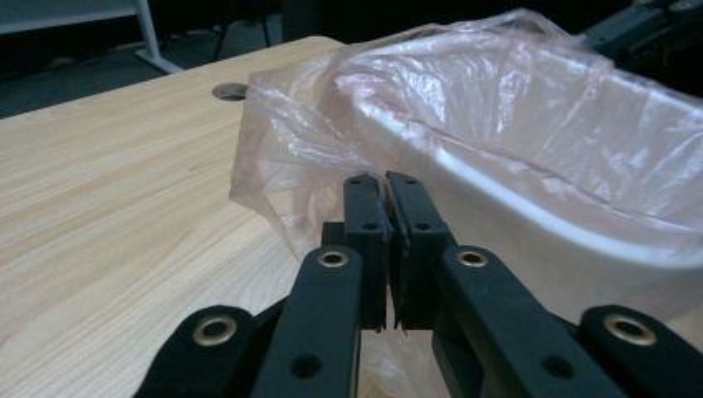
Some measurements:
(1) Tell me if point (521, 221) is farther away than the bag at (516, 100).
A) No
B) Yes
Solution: A
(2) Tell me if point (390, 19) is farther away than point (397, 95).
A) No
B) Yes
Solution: B
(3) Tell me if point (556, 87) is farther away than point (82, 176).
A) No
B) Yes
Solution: A
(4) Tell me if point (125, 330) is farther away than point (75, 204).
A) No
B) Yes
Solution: A
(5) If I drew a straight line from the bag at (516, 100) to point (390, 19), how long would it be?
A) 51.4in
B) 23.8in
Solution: A
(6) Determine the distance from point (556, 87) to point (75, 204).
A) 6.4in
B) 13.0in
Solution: B
